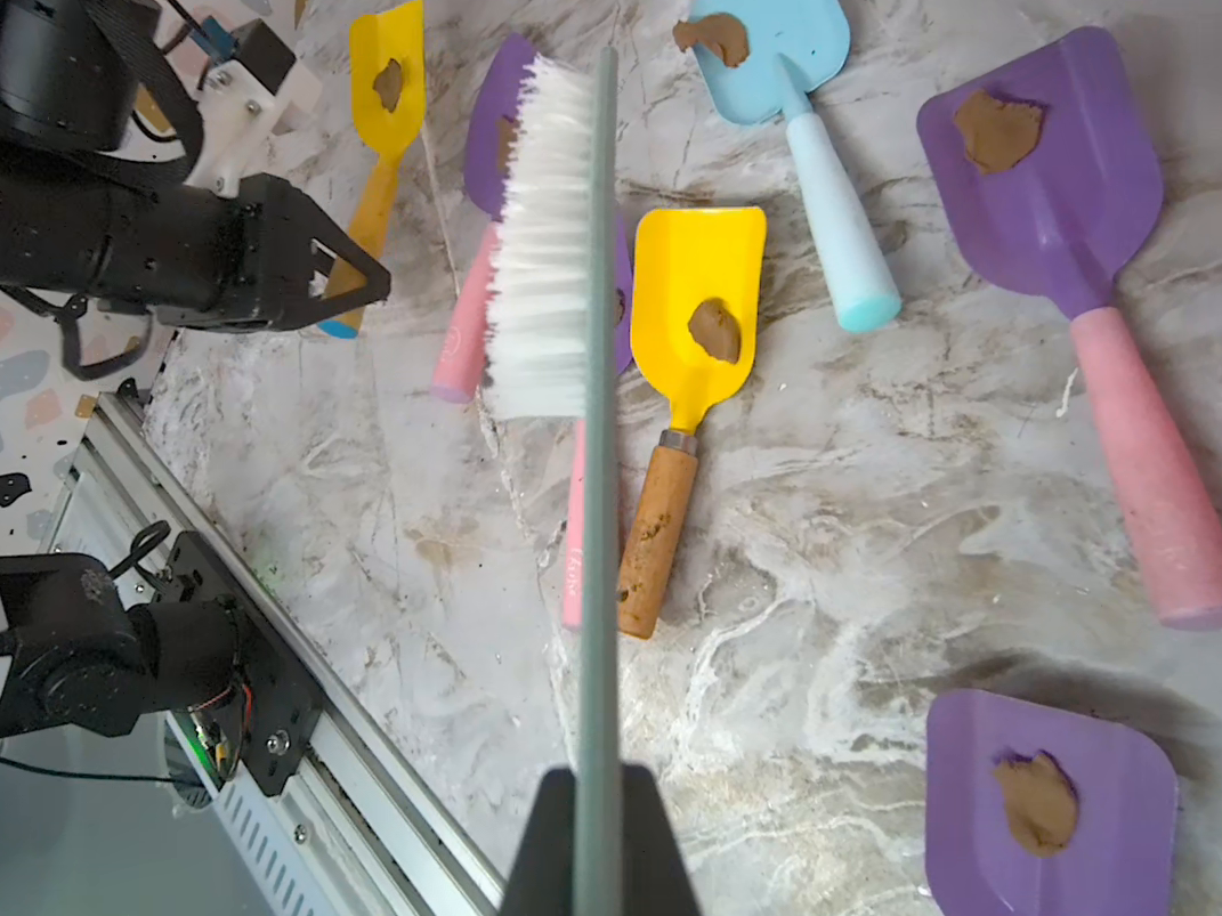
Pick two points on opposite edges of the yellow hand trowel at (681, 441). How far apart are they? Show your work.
Real size ≈ 16.3 cm
Opposite edges: (668, 582), (703, 208)
Apparent size = sqrt((703 - 668)^2 + (582 - 208)^2) = 376 px
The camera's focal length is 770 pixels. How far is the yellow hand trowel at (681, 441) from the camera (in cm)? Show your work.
Distance from the camera = focal length * real size / apparent size = 770 * 16.3 / 376 = 33.4 cm
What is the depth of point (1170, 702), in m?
0.255
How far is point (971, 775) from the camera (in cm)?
26.9
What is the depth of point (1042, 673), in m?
0.276
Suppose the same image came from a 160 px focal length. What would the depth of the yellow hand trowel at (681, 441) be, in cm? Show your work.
Distance from the camera = focal length * real size / apparent size = 160 * 16.3 / 376 = 6.9 cm
